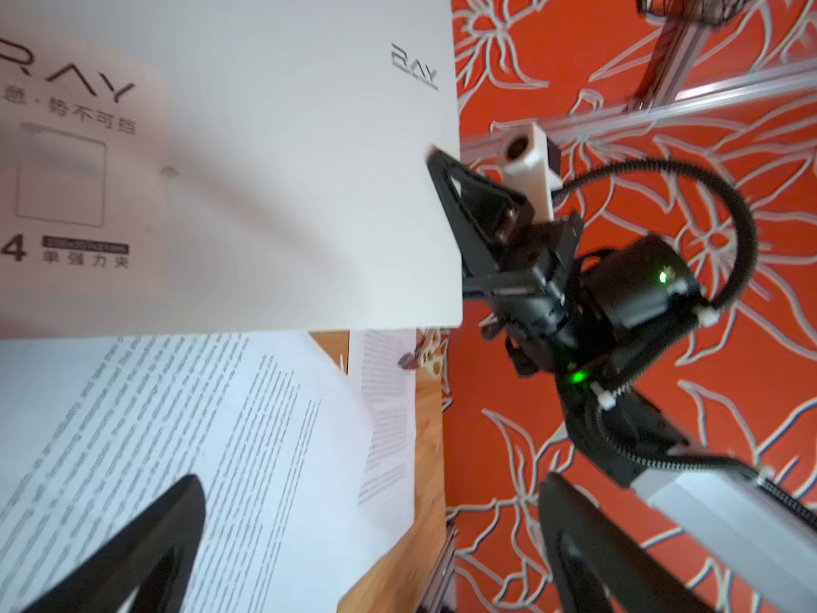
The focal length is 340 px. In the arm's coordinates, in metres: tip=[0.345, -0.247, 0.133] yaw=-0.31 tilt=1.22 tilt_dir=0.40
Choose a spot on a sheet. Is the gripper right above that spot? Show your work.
Sheet: pixel (49, 441)
Spot straight below the gripper: (112, 452)
Error right in the picture: about -0.022 m
Error up in the picture: about 0.008 m
Picture right, in the arm's axes = (cos(yaw), sin(yaw)) = (cos(-0.31), sin(-0.31)) = (0.952, -0.305)
Picture up, in the arm's axes = (-sin(yaw), cos(yaw)) = (0.305, 0.952)
Move = error right * picture right + error up * picture up = -0.022 * (0.952, -0.305) + 0.008 * (0.305, 0.952) = (-0.019, 0.014) m
Target = tip + move = (0.345, -0.247) + (-0.019, 0.014) = (0.326, -0.233) m
Distance to move = sqrt((-0.019)^2 + 0.014^2) = 0.024 m
Lined up (within 0.02 m)? 0.024 >= 0.02, so no
